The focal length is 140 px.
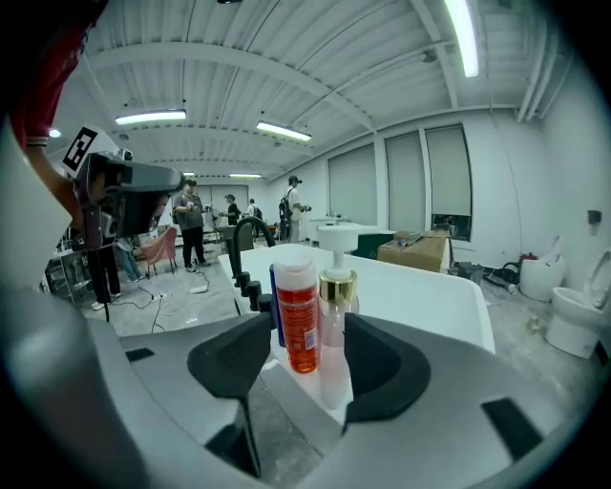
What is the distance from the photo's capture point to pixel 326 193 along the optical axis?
169.79 inches

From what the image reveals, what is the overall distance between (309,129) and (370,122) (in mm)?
1426

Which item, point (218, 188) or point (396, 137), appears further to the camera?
point (218, 188)

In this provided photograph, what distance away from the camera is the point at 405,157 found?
245.9 centimetres

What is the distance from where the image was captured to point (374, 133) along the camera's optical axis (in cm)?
269.7

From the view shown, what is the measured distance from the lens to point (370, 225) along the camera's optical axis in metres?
3.407

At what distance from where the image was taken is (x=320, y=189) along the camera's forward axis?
4.457 meters

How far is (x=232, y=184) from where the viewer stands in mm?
5143

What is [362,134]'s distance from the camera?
279.5 centimetres

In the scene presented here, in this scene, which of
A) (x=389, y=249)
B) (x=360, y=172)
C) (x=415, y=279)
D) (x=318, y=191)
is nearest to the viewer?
(x=415, y=279)

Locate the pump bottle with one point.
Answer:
(336,307)

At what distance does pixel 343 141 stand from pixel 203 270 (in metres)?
4.335

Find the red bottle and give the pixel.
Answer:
(298,315)

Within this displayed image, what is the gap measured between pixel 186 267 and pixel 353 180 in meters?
4.370

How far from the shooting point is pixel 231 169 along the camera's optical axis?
4.452m

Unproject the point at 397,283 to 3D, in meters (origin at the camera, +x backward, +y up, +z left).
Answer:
(-0.566, -0.178, -0.403)

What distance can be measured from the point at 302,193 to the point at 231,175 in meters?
2.707

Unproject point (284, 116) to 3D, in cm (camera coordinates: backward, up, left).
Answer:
(-239.1, 262.7, 45.1)
